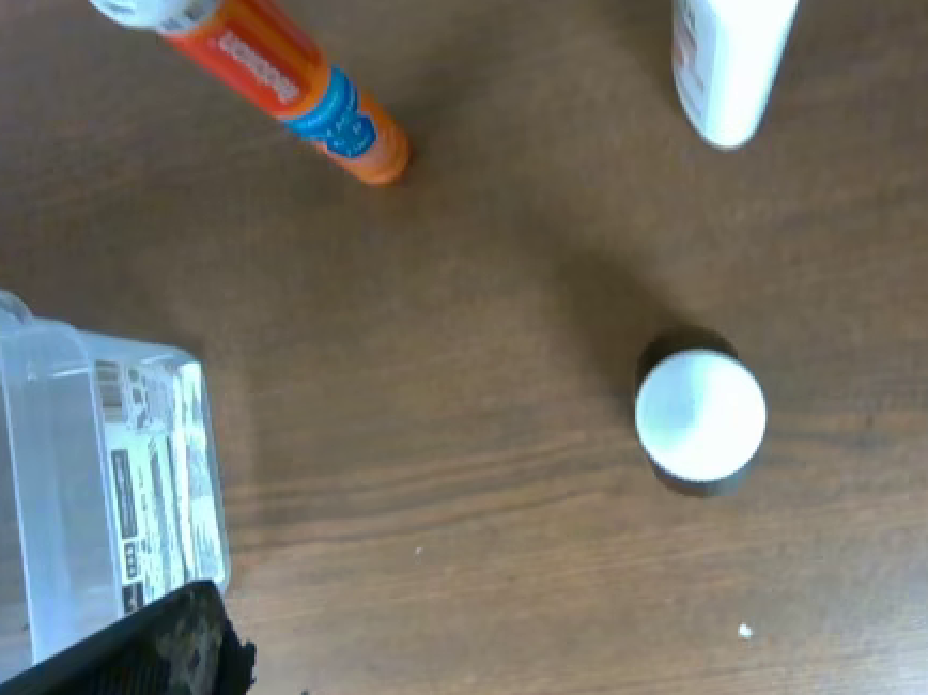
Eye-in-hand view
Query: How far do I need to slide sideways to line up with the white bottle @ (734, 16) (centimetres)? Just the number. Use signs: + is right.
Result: 4.5
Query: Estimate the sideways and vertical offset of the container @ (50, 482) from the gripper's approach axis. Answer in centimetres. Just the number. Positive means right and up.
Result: (-15.3, -4.6)
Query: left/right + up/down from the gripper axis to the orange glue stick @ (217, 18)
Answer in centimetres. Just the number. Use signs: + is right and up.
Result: (-8.7, 7.9)
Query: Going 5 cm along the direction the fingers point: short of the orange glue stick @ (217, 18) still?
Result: Yes.
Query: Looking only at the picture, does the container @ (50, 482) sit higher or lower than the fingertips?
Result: Higher.
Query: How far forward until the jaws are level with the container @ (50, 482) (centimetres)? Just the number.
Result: 9.9
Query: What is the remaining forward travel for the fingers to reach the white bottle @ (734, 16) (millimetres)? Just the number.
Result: 133
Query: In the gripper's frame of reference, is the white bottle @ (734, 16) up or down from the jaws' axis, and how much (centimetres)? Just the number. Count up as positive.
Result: 7.9
